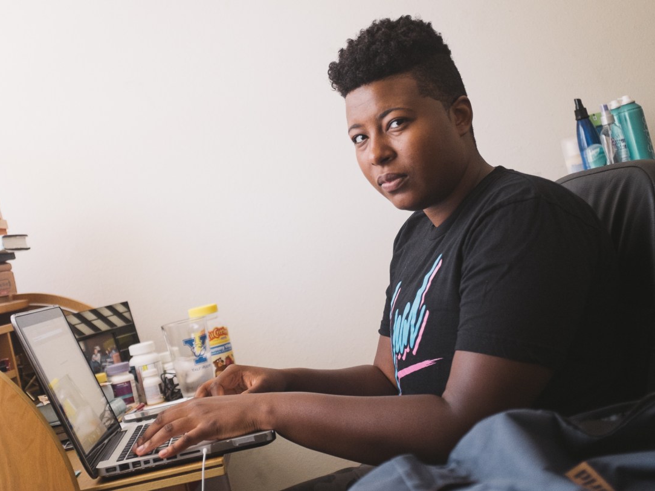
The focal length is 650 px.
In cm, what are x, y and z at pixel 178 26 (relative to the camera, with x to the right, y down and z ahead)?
(-46, -67, 200)

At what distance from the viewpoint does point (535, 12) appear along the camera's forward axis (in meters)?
2.09

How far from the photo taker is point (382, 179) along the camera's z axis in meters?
1.03

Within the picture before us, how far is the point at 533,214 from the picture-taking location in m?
0.85

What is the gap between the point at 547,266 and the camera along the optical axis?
2.68 feet

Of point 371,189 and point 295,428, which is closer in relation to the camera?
point 295,428

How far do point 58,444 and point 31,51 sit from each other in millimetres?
1408

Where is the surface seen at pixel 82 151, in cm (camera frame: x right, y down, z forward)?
(-74, -29, 198)

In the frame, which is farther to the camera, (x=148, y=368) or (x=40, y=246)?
(x=40, y=246)

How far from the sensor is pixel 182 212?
6.57 feet

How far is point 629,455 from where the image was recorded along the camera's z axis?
0.50 m

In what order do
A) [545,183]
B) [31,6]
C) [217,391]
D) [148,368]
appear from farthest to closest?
[31,6] > [148,368] > [217,391] > [545,183]

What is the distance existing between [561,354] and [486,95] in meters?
1.42

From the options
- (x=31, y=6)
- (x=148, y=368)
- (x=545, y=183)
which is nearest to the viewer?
(x=545, y=183)

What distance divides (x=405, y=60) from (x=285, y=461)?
54.8 inches

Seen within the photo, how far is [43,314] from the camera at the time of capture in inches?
48.5

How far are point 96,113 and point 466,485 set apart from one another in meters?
1.78

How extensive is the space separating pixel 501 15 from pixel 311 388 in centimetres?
142

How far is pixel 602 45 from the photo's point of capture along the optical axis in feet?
6.94

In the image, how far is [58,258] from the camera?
6.51ft

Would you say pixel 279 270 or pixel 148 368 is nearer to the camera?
pixel 148 368

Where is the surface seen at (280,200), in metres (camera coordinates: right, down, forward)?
(-0.15, -0.14, 2.02)

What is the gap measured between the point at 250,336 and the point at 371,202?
1.83 ft
